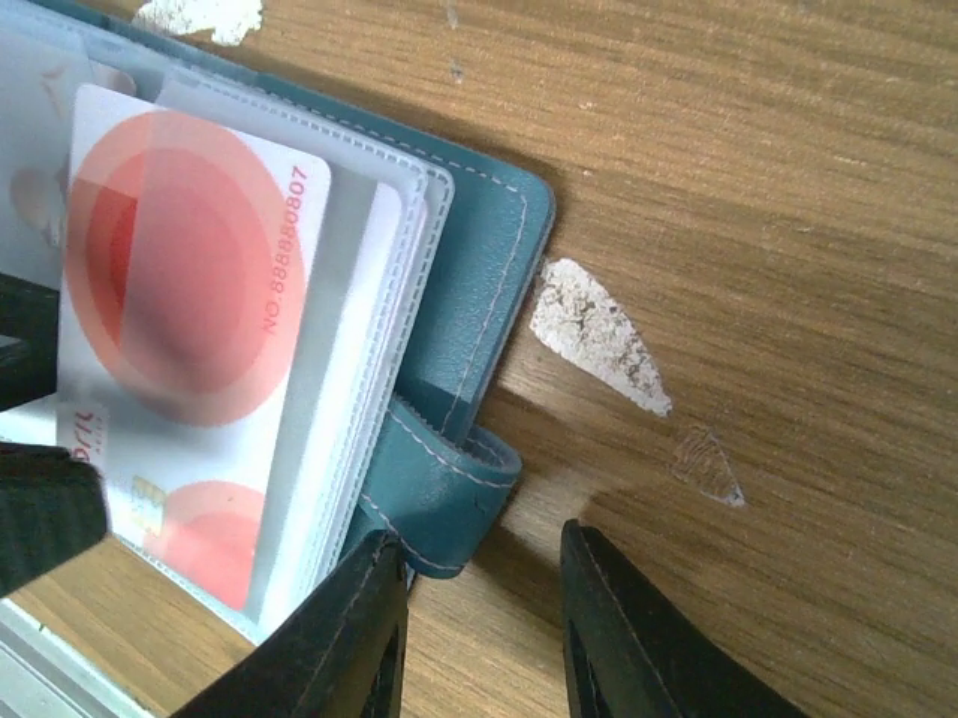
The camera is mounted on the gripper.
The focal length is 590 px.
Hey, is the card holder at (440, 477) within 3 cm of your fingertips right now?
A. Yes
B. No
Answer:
A. Yes
